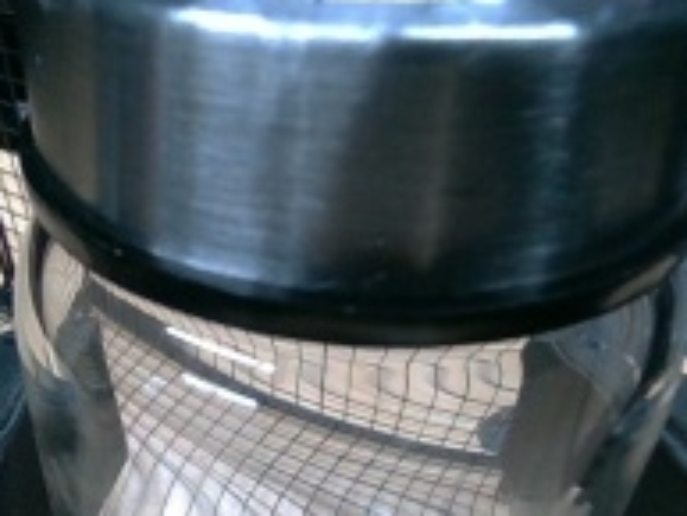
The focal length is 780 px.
> How far off is the brushed metal lid at (379, 104) from whoever took this picture in centimetres?
Somewhere near 4.5 cm.
> How far from the camera would you say pixel (201, 507) is in centimetres?
It's about 5.9 cm away.
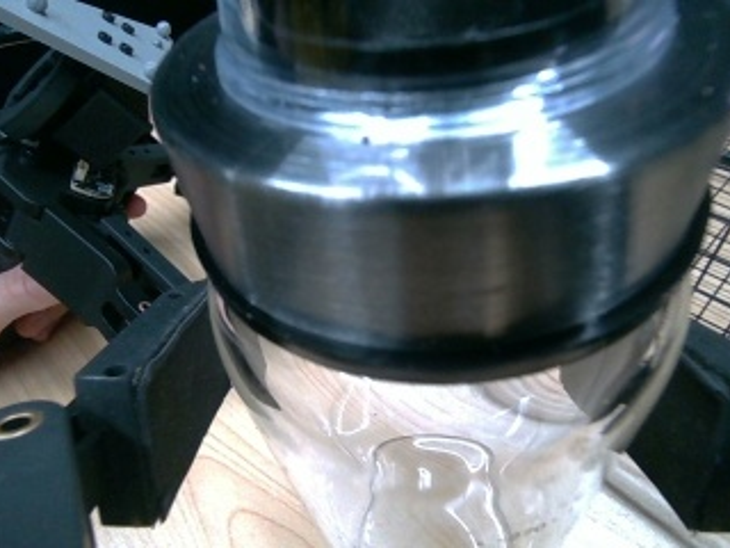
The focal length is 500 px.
> How far off is pixel (158, 197) from whoever took this picture in centimetres?
Somewhere near 32.0 cm.
> How far from the camera would you say pixel (19, 176) is in centimetres?
It's about 16.7 cm away.
